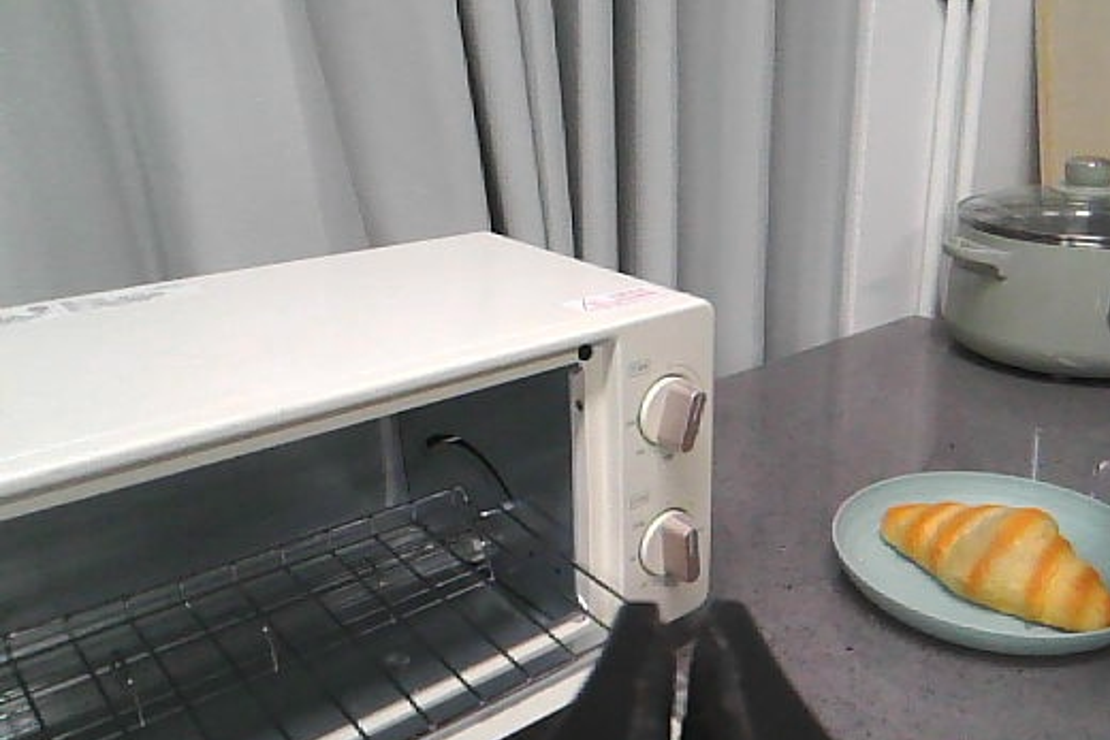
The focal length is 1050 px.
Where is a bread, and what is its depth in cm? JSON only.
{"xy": [1008, 559], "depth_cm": 60.7}
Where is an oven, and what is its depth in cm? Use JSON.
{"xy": [338, 508], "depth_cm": 60.9}
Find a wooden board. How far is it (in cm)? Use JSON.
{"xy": [1098, 7], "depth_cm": 122.5}
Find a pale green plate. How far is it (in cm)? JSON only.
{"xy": [1106, 538], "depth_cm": 68.6}
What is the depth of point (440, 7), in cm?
72.9
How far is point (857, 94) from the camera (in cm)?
104.4
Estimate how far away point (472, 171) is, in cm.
77.9
